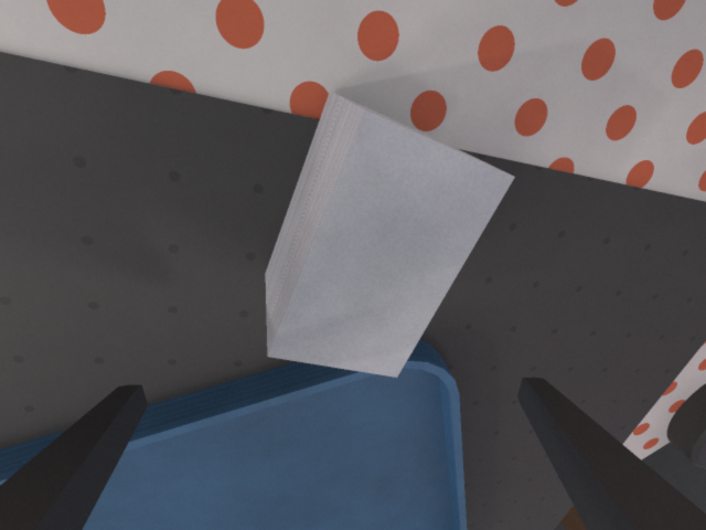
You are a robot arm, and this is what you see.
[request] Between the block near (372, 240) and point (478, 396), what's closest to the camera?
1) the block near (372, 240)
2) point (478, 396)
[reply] 1) the block near (372, 240)
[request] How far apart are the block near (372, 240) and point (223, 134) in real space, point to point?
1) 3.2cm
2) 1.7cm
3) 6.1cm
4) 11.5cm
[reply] 3) 6.1cm
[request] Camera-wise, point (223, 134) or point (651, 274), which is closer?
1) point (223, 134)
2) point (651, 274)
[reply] 1) point (223, 134)
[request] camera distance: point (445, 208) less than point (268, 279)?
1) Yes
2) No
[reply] 1) Yes
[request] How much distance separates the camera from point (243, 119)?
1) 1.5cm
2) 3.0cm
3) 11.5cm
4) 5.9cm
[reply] 3) 11.5cm
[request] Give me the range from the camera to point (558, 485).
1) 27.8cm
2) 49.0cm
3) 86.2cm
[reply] 1) 27.8cm
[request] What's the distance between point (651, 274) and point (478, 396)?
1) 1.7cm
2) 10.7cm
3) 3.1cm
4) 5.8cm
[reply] 2) 10.7cm
